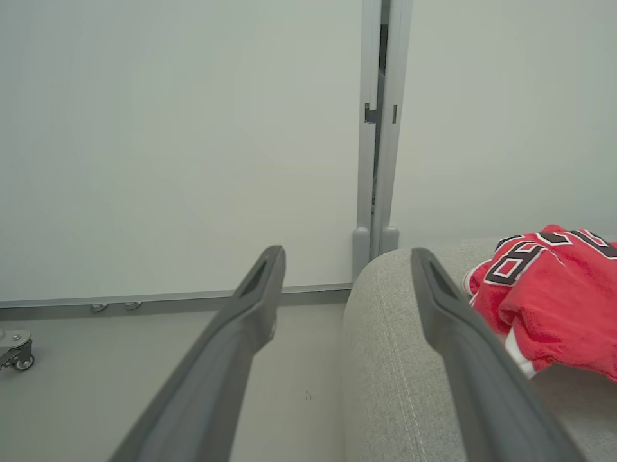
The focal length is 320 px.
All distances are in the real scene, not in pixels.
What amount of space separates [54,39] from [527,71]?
80.7 centimetres

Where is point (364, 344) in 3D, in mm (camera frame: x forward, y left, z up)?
(336, -61, -123)

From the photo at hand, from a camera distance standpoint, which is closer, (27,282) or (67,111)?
(67,111)

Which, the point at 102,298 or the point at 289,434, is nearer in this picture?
the point at 289,434

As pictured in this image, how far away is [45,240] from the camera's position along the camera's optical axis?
2.254 ft

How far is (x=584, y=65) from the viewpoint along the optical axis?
52.2 cm

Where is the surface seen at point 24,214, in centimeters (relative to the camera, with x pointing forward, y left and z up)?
(65.8, 56.6, 3.3)

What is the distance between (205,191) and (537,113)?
669 millimetres

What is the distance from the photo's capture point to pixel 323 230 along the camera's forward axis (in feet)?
2.256

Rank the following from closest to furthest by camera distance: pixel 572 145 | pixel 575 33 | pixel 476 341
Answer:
pixel 476 341 < pixel 575 33 < pixel 572 145

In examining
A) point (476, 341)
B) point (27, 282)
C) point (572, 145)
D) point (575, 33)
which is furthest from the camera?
point (27, 282)

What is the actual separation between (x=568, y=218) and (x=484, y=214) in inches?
8.33

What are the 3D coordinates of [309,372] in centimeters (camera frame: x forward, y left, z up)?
(62.8, -0.4, -28.2)

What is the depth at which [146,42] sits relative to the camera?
0.519 meters

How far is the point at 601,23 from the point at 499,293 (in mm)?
622

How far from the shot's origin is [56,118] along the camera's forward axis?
573 millimetres

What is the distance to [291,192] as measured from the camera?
645 mm

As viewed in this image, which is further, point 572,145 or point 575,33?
point 572,145

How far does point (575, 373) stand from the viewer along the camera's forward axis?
8.50 inches

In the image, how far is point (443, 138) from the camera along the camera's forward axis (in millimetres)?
592

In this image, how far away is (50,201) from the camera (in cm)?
64.6

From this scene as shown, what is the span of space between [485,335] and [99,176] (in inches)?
28.20

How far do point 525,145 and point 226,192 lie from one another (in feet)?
2.005
